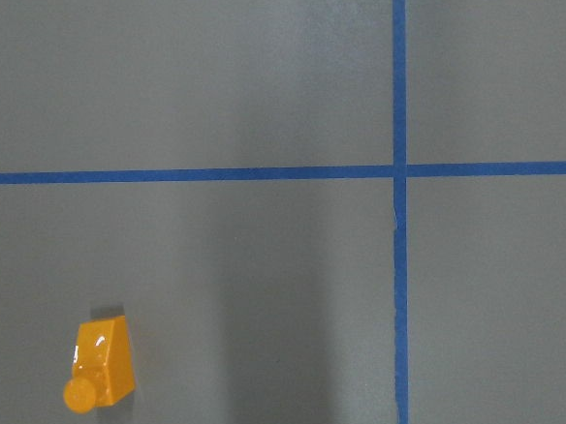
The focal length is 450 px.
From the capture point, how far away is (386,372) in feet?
1.164

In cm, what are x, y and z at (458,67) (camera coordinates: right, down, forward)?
(13.7, -11.3, 34.9)

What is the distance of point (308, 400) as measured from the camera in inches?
14.31

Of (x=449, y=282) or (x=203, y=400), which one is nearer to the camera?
(x=449, y=282)

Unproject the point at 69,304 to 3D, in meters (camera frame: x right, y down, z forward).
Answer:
(-0.188, 0.081, 0.394)

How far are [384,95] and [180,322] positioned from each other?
25.2cm

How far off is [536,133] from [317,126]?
0.167 meters

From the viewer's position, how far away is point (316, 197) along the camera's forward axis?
0.364m

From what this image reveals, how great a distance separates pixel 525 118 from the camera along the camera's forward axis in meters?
0.342

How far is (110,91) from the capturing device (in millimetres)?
390

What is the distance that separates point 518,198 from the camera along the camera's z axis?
1.123 feet

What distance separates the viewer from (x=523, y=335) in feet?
1.119

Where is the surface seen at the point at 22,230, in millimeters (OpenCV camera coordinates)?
(-234, 17, 401)

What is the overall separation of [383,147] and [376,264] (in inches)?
3.68

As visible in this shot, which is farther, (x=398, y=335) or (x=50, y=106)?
(x=50, y=106)

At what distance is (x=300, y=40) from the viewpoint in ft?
1.202

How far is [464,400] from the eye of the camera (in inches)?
13.65

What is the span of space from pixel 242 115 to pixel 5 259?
0.252m

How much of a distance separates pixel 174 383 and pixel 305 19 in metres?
0.323

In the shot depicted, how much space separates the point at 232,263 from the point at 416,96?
20.1cm

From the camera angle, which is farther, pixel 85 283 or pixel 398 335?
pixel 85 283
